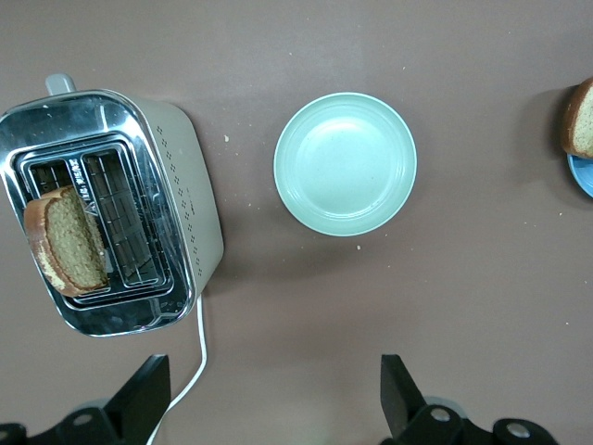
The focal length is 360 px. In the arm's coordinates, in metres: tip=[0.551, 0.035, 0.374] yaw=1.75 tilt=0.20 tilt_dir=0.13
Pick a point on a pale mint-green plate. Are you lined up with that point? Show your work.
Pale mint-green plate: at (345, 159)
Where the gripper would land: (294, 197)
Error right in the image ≈ 0.074 m
Error up in the image ≈ 0.052 m
Image right, in the arm's axes = (cos(yaw), sin(yaw)) = (cos(1.75), sin(1.75)) = (-0.178, 0.984)
Image up, in the arm's axes = (-sin(yaw), cos(yaw)) = (-0.984, -0.178)
Move = error right · image right + error up · image up = 0.074 · (-0.178, 0.984) + 0.052 · (-0.984, -0.178) = (-0.064, 0.064) m
Target = tip + move = (0.551, 0.035) + (-0.064, 0.064) = (0.487, 0.099) m
Distance to move = √((-0.064)² + 0.064²) = 0.091 m
Lined up (within 0.02 m)? 0.091 ≥ 0.02, so no
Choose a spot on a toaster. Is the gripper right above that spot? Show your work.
Toaster: at (128, 152)
Where the gripper would land: (294, 197)
Error right in the image ≈ -0.151 m
Error up in the image ≈ 0.081 m
Image right, in the arm's axes = (cos(yaw), sin(yaw)) = (cos(1.75), sin(1.75)) = (-0.178, 0.984)
Image up, in the arm's axes = (-sin(yaw), cos(yaw)) = (-0.984, -0.178)
Move = error right · image right + error up · image up = -0.151 · (-0.178, 0.984) + 0.081 · (-0.984, -0.178) = (-0.053, -0.163) m
Target = tip + move = (0.551, 0.035) + (-0.053, -0.163) = (0.498, -0.128) m
Distance to move = √((-0.053)² + (-0.163)²) = 0.171 m
Lined up (within 0.02 m)? 0.171 ≥ 0.02, so no
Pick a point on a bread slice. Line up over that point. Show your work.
Bread slice: at (65, 236)
Where the gripper would land: (294, 197)
Error right in the image ≈ -0.212 m
Error up in the image ≈ 0.006 m (measured parallel to the ground, though from here the point appears below the landing spot)
Image right, in the arm's axes = (cos(yaw), sin(yaw)) = (cos(1.75), sin(1.75)) = (-0.178, 0.984)
Image up, in the arm's axes = (-sin(yaw), cos(yaw)) = (-0.984, -0.178)
Move = error right · image right + error up · image up = -0.212 · (-0.178, 0.984) + 0.006 · (-0.984, -0.178) = (0.032, -0.210) m
Target = tip + move = (0.551, 0.035) + (0.032, -0.210) = (0.583, -0.175) m
Distance to move = √(0.032² + (-0.210)²) = 0.212 m
Already lined up (within 0.02 m)? 0.212 ≥ 0.02, so no
